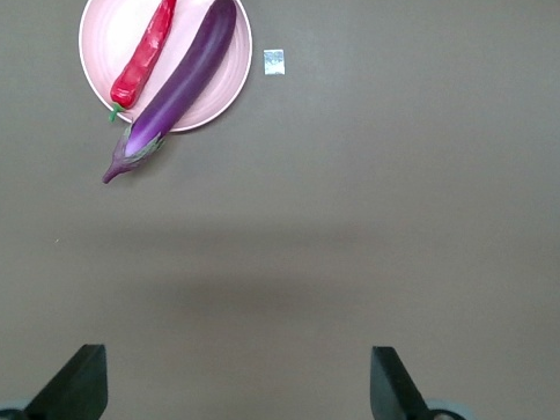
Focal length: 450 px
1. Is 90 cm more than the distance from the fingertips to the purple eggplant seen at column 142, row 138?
Yep.
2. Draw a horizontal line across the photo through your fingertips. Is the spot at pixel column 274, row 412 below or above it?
Below.
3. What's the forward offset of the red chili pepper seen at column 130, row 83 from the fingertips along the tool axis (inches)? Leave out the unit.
14.3
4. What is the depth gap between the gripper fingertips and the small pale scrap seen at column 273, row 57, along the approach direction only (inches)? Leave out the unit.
15.7
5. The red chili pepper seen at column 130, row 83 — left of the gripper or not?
Yep.
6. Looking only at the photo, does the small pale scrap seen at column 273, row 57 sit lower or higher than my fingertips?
Higher.
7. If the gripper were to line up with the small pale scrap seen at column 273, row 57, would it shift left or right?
right
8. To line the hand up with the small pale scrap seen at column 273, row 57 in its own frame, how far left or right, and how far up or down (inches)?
right: 0.6 and up: 7.3
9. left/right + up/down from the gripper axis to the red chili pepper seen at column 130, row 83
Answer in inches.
left: 5.9 and up: 5.9
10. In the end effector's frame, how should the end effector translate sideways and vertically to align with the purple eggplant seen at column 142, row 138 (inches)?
left: 5.1 and up: 3.4
